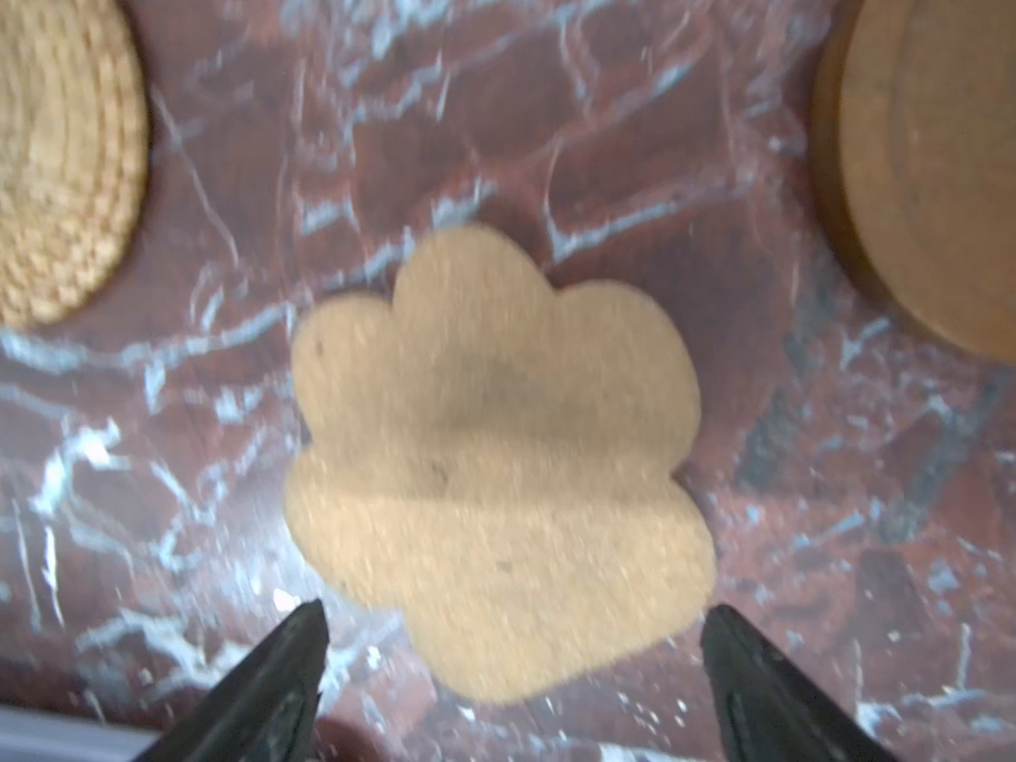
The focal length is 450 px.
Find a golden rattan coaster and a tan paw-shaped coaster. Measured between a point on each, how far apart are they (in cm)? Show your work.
Golden rattan coaster: pixel (18, 77), depth ≈ 11.1 cm
Tan paw-shaped coaster: pixel (500, 404), depth ≈ 12.1 cm
Difference across the image ≈ 14.3 cm
Depth difference = 12.1 − 11.1 = 1.0 cm
Total distance = √(difference across the image² + depth difference²) = √(14.3² + 1.0²) = 14.3 cm
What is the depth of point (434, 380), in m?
0.118
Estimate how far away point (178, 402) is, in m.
0.129
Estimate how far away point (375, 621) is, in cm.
13.9
